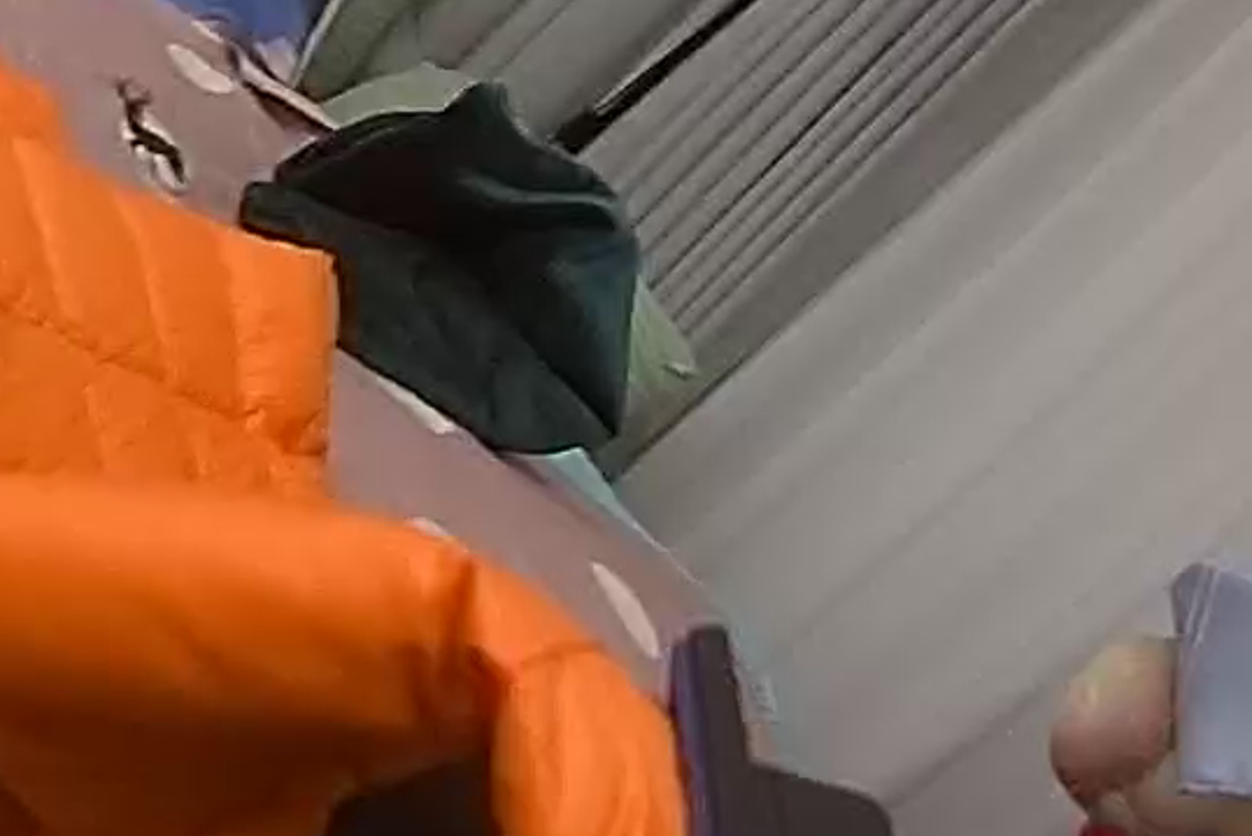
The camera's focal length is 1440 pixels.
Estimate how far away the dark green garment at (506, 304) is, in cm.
88.2
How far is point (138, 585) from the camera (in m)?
0.096
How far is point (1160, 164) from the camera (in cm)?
143.9
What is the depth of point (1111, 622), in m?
1.302
